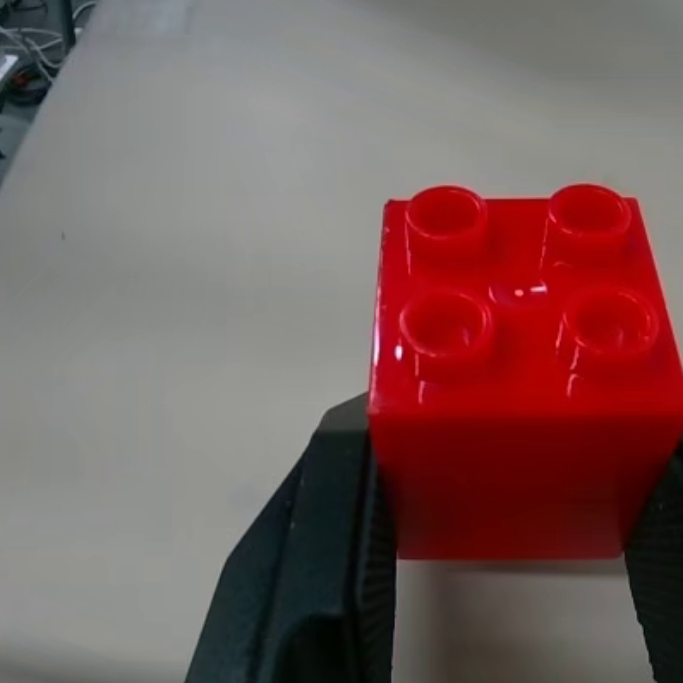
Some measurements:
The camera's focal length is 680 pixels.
The red cube is roughly 0.03 m across.
In the real world, the longest dimension of the red cube is about 0.05 m.
